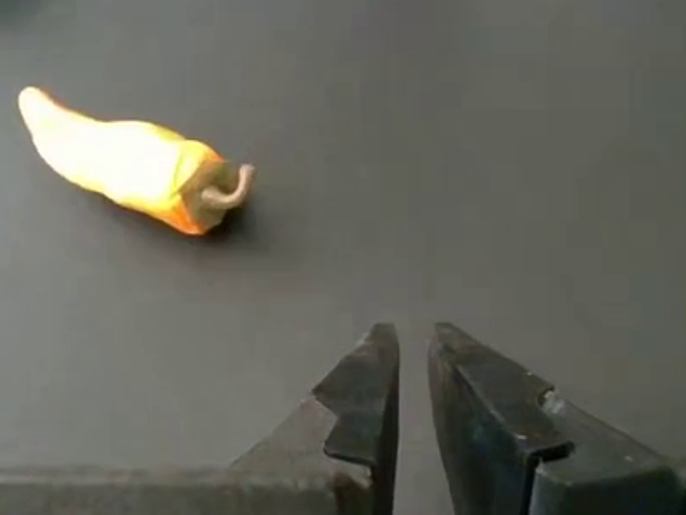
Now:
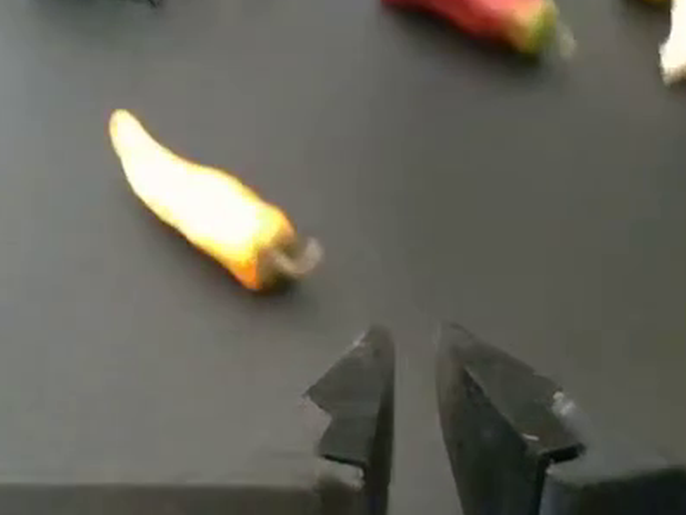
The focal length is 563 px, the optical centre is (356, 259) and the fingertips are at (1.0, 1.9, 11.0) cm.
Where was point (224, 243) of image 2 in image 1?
[147, 195]
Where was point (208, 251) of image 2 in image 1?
[134, 206]
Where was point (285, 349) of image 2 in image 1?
[247, 297]
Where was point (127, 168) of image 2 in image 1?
[37, 143]
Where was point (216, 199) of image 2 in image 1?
[135, 152]
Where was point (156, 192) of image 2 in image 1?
[69, 161]
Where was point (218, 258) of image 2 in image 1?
[146, 211]
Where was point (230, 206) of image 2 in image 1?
[149, 156]
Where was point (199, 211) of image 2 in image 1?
[117, 170]
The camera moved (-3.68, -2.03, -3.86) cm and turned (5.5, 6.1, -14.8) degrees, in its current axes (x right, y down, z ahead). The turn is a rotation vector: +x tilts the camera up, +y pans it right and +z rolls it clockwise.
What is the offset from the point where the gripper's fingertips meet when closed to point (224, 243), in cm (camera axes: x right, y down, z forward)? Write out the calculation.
In image 1: (147, 195)
Lens distortion: small
With the camera's turn undone = (147, 195) rotated by (-5.5, -6.1, 14.8) degrees = (97, 186)
Disparity in x = 97 - 224 = -127 px
Pixels from centre = 97 - 356 = -259 px
Depth = (focal length * move right - pixels from centre * move ahead) / disparity = (563 * (-3.68) - (-259) * (-3.86)) / (-127) = (-2071.84 - 999.74) / (-127) = -3071.58 / (-127) = 24.2 cm
Right of the camera = (x - centre x) * depth / focal length = (224 - 356) * 24.2 / 563 = -5.7 cm
Down from the camera = (y - centre y) * depth / focal length = (243 - 259) * 24.2 / 563 = -0.7 cm
From the fingertips = (right, down, depth) - fingertips = (-5.7, -0.7, 24.2) - (1.0, 1.9, 11.0) = (-6.7, -2.6, 13.2) cm
Between the fingers? no
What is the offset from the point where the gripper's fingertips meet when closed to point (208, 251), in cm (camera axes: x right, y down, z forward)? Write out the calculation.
In image 1: (134, 206)
Lens distortion: small
With the camera's turn undone = (134, 206) rotated by (-5.5, -6.1, 14.8) degrees = (80, 194)
Disparity in x = 80 - 208 = -128 px
Pixels from centre = 80 - 356 = -276 px
Depth = (focal length * move right - pixels from centre * move ahead) / disparity = (563 * (-3.68) - (-276) * (-3.86)) / (-128) = (-2071.84 - 1065.36) / (-128) = -3137.2 / (-128) = 24.5 cm
Right of the camera = (x - centre x) * depth / focal length = (208 - 356) * 24.5 / 563 = -6.4 cm
Down from the camera = (y - centre y) * depth / focal length = (251 - 259) * 24.5 / 563 = -0.3 cm
From the fingertips = (right, down, depth) - fingertips = (-6.4, -0.3, 24.5) - (1.0, 1.9, 11.0) = (-7.4, -2.2, 13.5) cm
Between the fingers? no
